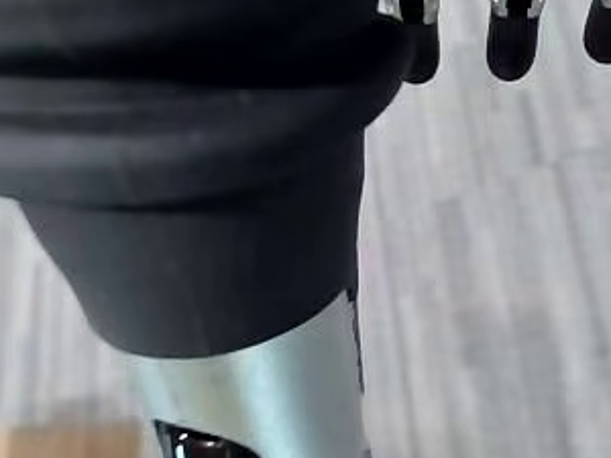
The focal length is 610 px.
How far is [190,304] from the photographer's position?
66mm

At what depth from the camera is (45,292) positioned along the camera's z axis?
1.271m

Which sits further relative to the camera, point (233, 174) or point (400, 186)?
point (400, 186)

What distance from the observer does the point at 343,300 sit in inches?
3.04

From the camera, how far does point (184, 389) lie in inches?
2.75

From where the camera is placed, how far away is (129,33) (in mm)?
52

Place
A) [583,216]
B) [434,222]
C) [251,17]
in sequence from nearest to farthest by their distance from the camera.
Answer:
1. [251,17]
2. [583,216]
3. [434,222]

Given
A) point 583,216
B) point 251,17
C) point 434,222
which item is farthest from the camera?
point 434,222

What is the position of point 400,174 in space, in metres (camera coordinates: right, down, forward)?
(0.117, -0.069, 0.748)

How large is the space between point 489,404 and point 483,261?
147 mm

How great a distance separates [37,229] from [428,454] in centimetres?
64.5

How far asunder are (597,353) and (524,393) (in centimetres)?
8.5

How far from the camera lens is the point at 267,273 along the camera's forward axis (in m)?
0.066

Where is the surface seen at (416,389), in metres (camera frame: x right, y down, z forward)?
(0.123, 0.176, 0.674)

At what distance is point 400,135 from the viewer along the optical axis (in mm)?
760

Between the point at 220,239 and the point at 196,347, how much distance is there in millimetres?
13

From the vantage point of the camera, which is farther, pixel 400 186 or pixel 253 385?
pixel 400 186

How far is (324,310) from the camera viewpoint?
2.90 inches

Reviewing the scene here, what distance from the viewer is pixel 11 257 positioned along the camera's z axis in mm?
1405

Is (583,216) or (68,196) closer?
(68,196)

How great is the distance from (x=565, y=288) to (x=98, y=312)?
0.575 m

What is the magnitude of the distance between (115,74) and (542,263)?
1.968ft

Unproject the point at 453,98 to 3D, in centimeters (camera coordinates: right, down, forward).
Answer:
(17.6, -15.7, 71.6)
